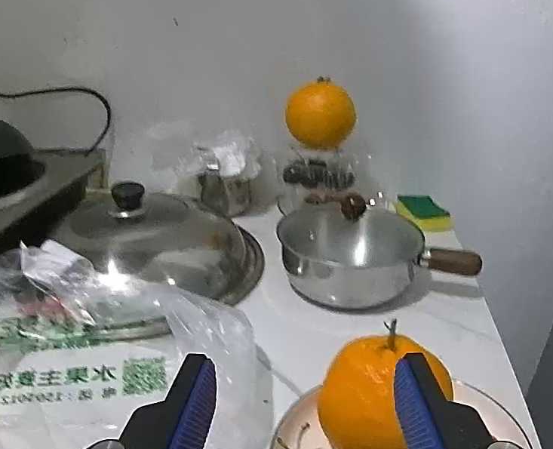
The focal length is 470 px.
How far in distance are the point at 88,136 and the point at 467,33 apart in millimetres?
682

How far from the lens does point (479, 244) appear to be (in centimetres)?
77.5

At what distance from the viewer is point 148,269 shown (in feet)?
1.609

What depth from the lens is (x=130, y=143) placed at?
80.5cm

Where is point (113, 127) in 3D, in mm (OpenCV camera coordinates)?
(-297, -178, 798)

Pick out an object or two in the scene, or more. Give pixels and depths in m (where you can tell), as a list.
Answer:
- white plate (508, 428): 0.286 m
- big pot lid (153, 239): 0.512 m
- steel saucepan (349, 262)
- sponge (425, 207): 0.712 m
- large orange (372, 413): 0.256 m

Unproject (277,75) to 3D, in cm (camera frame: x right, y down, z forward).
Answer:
(-0.1, -24.1, 72.3)

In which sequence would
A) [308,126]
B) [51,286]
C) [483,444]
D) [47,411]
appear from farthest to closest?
1. [308,126]
2. [51,286]
3. [47,411]
4. [483,444]

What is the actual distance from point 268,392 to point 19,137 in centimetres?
62.7

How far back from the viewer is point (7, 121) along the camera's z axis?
32.23 inches

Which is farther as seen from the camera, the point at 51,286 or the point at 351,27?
the point at 351,27

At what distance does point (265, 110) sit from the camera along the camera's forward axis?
0.747m

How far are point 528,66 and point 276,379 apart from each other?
62.2cm

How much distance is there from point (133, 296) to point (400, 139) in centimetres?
50.9

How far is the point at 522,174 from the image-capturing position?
28.13 inches

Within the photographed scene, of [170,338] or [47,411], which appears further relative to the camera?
[170,338]

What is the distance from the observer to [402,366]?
0.360ft

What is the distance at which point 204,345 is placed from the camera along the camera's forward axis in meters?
0.360
